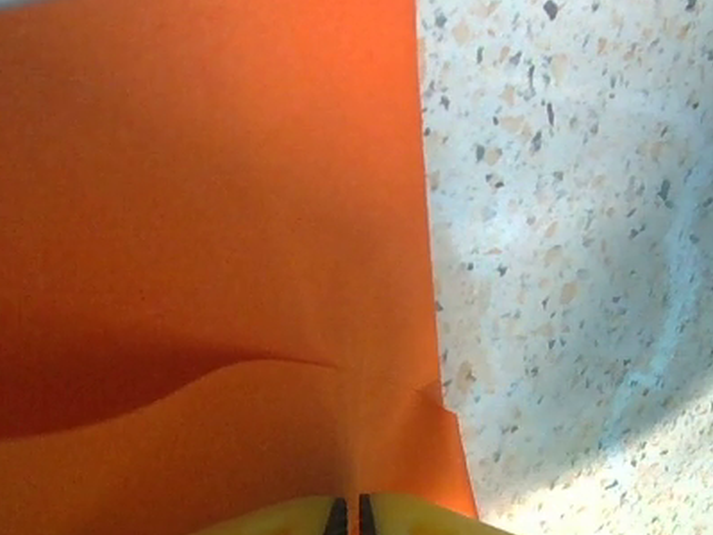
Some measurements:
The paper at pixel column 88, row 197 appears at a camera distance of 2.2 in.
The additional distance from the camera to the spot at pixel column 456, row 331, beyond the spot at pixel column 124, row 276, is 1.4 in.
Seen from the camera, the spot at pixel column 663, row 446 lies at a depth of 6.5 in.
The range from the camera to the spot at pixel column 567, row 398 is 4.9 in.
